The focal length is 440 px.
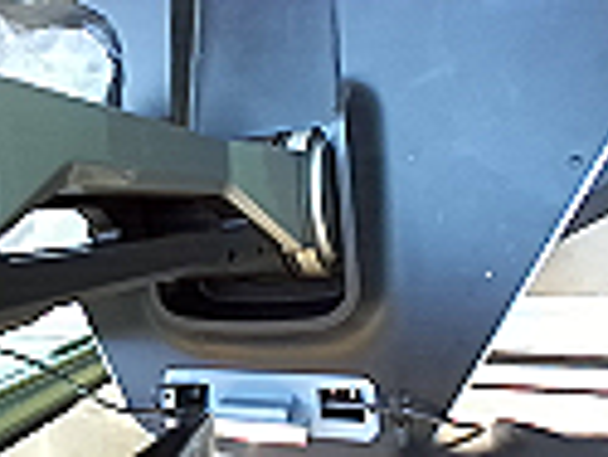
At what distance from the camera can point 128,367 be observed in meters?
0.473

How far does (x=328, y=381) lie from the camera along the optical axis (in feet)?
1.246

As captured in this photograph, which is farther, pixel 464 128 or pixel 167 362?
pixel 167 362

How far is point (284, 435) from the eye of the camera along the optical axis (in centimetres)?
36.9

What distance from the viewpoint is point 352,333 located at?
14.91 inches

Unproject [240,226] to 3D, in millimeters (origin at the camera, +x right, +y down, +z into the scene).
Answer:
(-41, -2, 286)

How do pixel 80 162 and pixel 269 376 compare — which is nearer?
pixel 80 162

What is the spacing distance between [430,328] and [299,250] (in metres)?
0.136

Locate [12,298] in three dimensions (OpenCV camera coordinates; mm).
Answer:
(-98, 24, 144)

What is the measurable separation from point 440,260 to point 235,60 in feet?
1.009

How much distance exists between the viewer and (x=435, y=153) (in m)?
0.369

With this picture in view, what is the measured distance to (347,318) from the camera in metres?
0.379

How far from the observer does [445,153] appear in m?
0.367

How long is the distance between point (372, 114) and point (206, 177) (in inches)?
7.99

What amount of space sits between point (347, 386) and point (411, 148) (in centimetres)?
21.1

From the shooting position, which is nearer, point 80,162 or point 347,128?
point 80,162

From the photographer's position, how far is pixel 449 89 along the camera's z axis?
14.59 inches

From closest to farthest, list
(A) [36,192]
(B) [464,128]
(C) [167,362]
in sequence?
1. (A) [36,192]
2. (B) [464,128]
3. (C) [167,362]

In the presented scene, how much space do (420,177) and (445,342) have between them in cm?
13.8

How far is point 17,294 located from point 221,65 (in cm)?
39.9

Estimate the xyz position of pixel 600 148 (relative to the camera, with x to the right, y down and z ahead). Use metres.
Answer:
(0.224, -0.061, 0.334)

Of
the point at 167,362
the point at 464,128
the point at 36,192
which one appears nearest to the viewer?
the point at 36,192

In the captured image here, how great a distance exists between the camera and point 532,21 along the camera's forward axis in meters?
0.355
